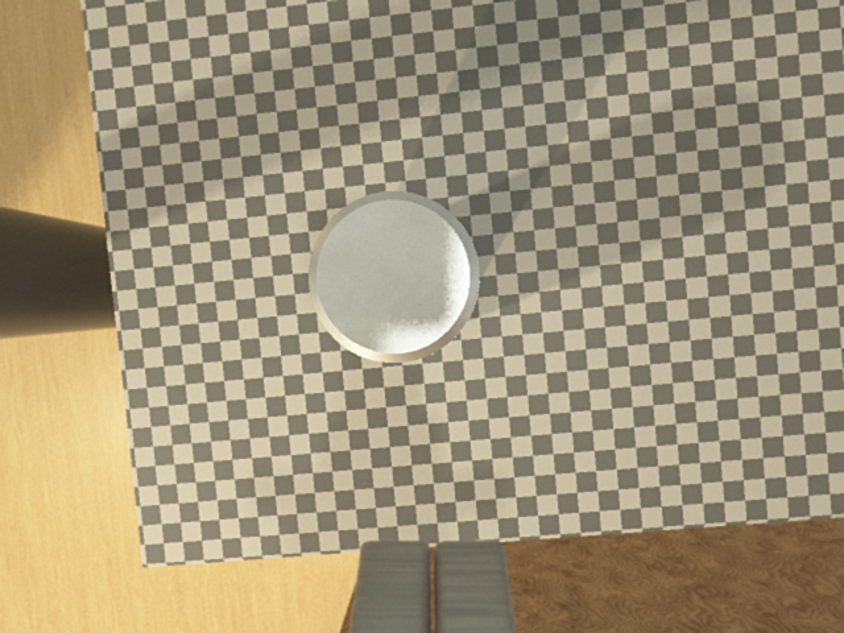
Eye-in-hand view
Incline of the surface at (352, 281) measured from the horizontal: 0 degrees
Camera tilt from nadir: 3 degrees
